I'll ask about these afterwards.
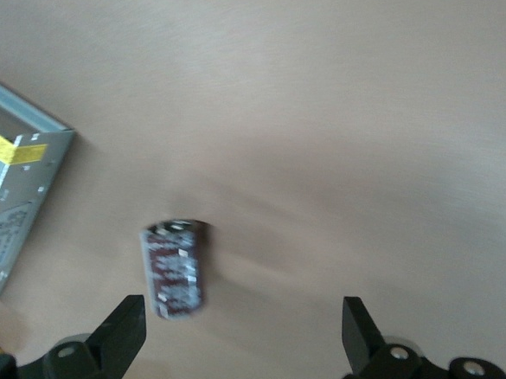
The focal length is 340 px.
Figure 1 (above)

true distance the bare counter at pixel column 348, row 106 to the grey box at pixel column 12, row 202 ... 18.0 centimetres.
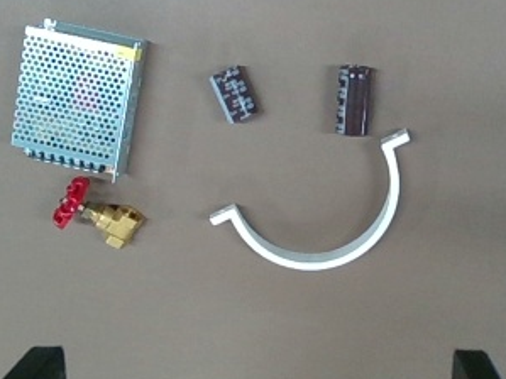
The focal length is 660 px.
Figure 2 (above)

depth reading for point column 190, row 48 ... 60.3 centimetres.
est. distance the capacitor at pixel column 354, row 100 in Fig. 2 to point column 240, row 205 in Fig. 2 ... 15.1 centimetres.
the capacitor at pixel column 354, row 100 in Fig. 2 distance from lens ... 57.4 centimetres.
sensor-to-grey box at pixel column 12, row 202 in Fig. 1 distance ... 17.6 centimetres.
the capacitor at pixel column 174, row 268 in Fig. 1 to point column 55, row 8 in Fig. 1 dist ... 14.9 centimetres.
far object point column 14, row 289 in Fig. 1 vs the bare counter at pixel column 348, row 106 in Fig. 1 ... Point column 14, row 289 in Fig. 1.
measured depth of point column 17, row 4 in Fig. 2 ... 61.0 centimetres.
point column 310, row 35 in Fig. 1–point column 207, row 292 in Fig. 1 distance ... 15.4 centimetres.
